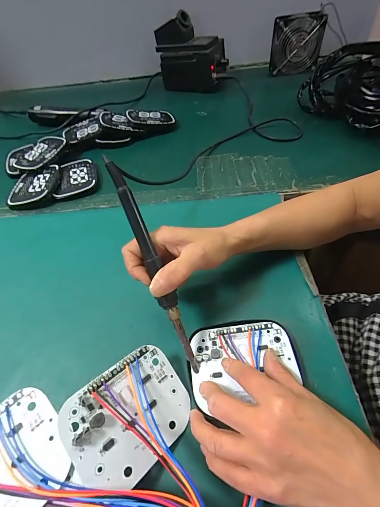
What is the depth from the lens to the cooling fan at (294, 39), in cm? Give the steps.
Opposite edges: (298, 13), (298, 73)
Physical span parallel to the image plane ≈ 15.3 cm
Span in pixels = 73 - 13 = 60 px
Focal length ≈ 260 px
Distance = focal length × physical span / span in pixels = 260 × 15.3 / 60 = 66.3 cm
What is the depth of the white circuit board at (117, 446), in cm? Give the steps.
Opposite edges: (74, 475), (188, 393)
Physical span parallel to the image plane ≈ 12.0 cm
Span in pixels = √((188 - 74)² + (475 - 393)²) = 140 px
Distance = focal length × physical span / span in pixels = 260 × 12.0 / 140 = 22.3 cm
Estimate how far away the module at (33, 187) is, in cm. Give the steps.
Opposite edges: (7, 196), (59, 181)
Physical span parallel to the image plane ≈ 9.8 cm
Span in pixels = √((59 - 7)² + (196 - 181)²) = 54 px
Distance = focal length × physical span / span in pixels = 260 × 9.8 / 54 = 47.2 cm
